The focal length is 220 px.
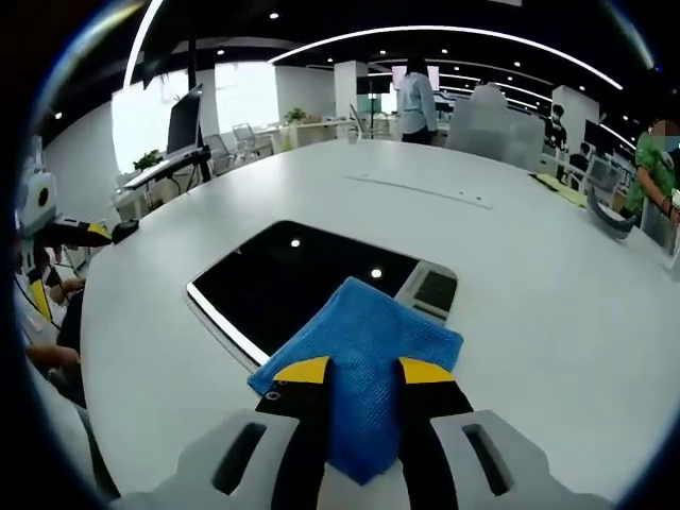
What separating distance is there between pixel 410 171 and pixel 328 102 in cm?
713.7

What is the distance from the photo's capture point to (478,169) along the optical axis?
561 millimetres

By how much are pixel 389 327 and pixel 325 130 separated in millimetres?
5021

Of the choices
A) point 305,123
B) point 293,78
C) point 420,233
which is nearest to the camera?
point 420,233

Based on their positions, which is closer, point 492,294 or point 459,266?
point 492,294

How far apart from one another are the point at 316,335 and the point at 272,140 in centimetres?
515.1

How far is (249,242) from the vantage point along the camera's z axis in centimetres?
25.7

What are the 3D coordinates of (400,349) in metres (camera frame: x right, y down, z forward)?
(0.028, 0.051, 0.118)

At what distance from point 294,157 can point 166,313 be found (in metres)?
0.675

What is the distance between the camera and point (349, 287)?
5.91 inches

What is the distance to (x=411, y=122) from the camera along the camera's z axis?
2.064 meters

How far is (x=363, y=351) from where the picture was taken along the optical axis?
0.118m

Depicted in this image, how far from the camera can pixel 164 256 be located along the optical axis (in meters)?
0.255

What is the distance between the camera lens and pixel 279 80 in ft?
14.142

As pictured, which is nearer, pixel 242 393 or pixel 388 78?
pixel 242 393

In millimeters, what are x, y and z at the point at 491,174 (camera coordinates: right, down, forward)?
(410, -249, 526)

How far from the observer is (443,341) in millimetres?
119

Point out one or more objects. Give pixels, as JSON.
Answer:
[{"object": "white round table", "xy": [554, 308]}]
